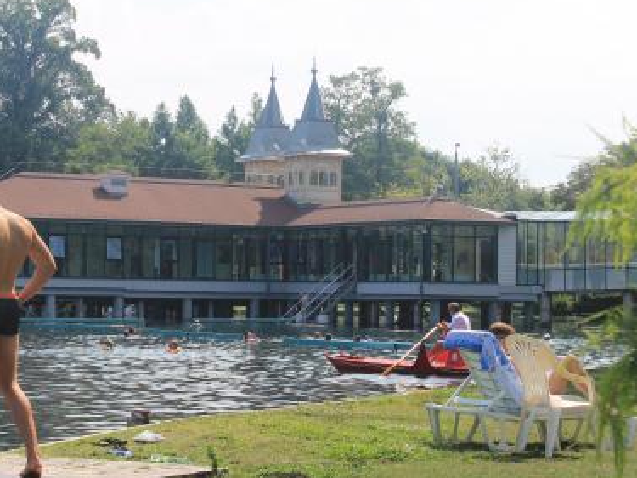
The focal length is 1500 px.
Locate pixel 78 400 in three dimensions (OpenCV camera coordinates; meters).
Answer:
(-3.47, 2.34, 21.63)

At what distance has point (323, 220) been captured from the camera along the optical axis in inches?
2605

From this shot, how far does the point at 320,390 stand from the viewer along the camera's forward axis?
24.4 meters

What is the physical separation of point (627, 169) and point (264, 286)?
64.0m

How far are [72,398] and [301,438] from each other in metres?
9.59

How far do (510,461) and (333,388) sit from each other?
13.4 metres

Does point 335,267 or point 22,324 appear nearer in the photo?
point 22,324

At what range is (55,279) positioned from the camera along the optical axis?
60.3m

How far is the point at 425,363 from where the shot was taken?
2691cm

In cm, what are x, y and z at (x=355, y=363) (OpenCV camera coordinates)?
(71, 235, 2848)

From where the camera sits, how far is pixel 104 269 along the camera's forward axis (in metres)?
63.9

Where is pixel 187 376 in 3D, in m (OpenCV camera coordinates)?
(-2.45, 2.57, 27.95)

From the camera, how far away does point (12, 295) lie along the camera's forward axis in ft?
30.8

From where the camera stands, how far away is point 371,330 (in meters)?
56.4

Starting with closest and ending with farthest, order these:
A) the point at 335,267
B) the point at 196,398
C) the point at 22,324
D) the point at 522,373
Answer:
1. the point at 522,373
2. the point at 196,398
3. the point at 22,324
4. the point at 335,267

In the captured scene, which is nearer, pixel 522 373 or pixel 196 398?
pixel 522 373

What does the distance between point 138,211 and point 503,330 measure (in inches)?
2053

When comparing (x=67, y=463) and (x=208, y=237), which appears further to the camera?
(x=208, y=237)

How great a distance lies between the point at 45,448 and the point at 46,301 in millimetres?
48368

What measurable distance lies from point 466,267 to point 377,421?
46977mm

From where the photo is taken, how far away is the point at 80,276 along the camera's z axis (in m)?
62.3

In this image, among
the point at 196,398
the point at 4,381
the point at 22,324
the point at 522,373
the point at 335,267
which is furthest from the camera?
the point at 335,267

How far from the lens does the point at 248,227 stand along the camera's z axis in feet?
222
